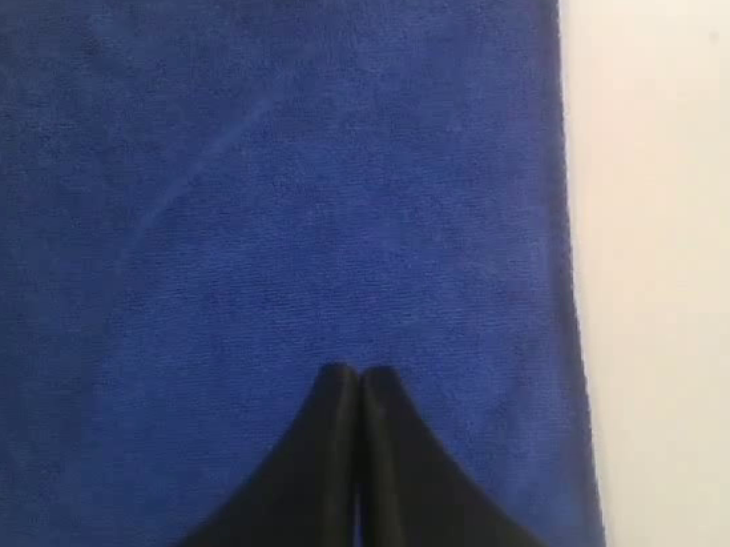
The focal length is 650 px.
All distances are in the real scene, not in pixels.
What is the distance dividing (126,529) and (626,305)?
0.581 ft

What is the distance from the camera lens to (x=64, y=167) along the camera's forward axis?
22.6 cm

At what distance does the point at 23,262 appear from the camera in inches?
8.93

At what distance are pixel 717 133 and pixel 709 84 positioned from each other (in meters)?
0.02

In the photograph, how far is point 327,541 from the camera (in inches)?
2.66

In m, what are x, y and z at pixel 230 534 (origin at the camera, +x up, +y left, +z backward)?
(-0.026, 0.014, -0.068)

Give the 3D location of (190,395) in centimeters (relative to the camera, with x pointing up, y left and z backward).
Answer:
(-4.1, 5.8, -22.0)

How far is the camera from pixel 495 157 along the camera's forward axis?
211 mm

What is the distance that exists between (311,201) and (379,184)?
0.076ft

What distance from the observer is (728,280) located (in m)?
0.20

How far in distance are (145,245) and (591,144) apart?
5.94 inches

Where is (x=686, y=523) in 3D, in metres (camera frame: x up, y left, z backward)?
(-0.075, -0.097, -0.205)

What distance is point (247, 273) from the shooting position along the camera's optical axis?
219mm

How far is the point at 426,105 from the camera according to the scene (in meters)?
0.21

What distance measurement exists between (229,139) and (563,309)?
0.403 ft

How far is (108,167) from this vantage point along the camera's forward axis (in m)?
0.22

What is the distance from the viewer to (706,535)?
0.20m
